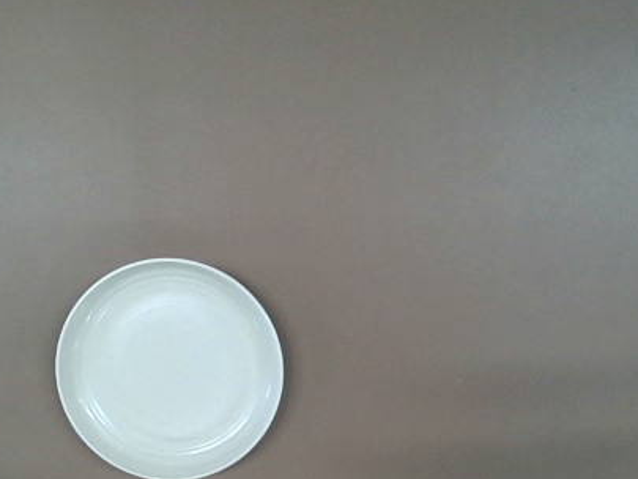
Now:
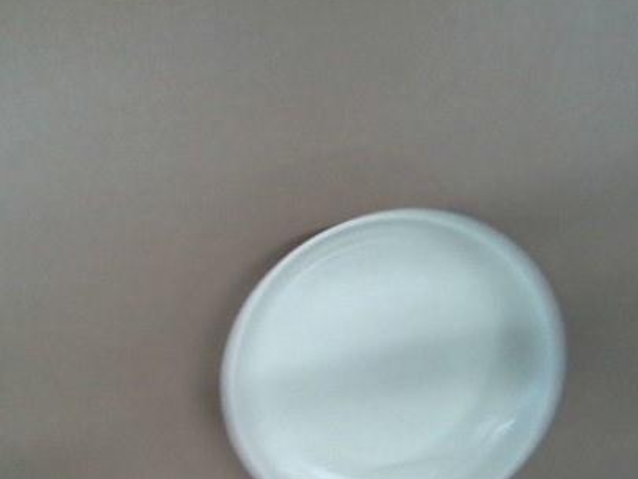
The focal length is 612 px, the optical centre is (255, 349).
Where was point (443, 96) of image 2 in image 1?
[222, 194]
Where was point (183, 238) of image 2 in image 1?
[48, 259]
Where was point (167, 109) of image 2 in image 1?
[48, 178]
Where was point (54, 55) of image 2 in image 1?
out of view
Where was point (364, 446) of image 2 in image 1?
[154, 420]
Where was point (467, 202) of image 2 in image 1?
[234, 262]
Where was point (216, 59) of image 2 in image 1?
[82, 153]
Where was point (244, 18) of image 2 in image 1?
[102, 131]
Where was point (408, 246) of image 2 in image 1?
[189, 284]
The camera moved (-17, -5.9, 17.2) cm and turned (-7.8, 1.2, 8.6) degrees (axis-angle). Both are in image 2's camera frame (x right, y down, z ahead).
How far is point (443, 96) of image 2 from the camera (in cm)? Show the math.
Match in image 1: (222, 194)
Lens distortion: small
With the camera's turn undone = (222, 194) rotated by (7.8, -1.2, -8.6) degrees = (177, 110)
Disparity in x = 177 - 443 = -266 px
Pixels from centre = 177 - 255 = -78 px
Depth = (focal length * move right - pixels from centre * move ahead) / disparity = (612 * (-17) - (-78) * 17.2) / (-266) = (-10404 - (-1341.6)) / (-266) = -9062.4 / (-266) = 34.1 cm
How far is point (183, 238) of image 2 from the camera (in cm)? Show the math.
Match in image 1: (48, 259)
Lens distortion: small
With the camera's turn undone = (48, 259) rotated by (7.8, -1.2, -8.6) degrees = (10, 205)
Disparity in x = 10 - 183 = -173 px
Pixels from centre = 10 - 255 = -245 px
Depth = (focal length * move right - pixels from centre * move ahead) / disparity = (612 * (-17) - (-245) * 17.2) / (-173) = (-10404 - (-4214)) / (-173) = -6190 / (-173) = 35.8 cm
